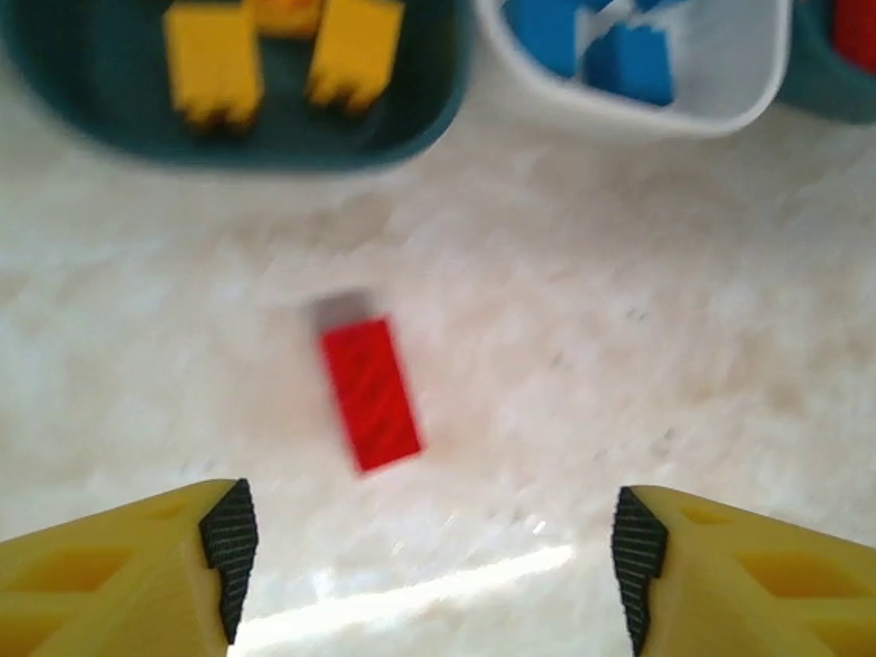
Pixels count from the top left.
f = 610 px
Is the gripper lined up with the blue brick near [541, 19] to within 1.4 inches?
no

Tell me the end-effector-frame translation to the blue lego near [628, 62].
9.6 centimetres right, 4.2 centimetres up, 25.3 centimetres forward

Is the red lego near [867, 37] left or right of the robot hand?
right

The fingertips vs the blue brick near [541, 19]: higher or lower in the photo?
lower

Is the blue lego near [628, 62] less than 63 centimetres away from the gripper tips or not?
yes

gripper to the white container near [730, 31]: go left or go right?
right

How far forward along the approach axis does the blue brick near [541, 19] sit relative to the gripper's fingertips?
about 24.7 centimetres

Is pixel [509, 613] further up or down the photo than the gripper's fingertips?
down

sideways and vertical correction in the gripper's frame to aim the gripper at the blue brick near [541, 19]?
5.0 centimetres right, 6.2 centimetres up

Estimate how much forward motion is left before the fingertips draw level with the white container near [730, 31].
about 27.9 centimetres

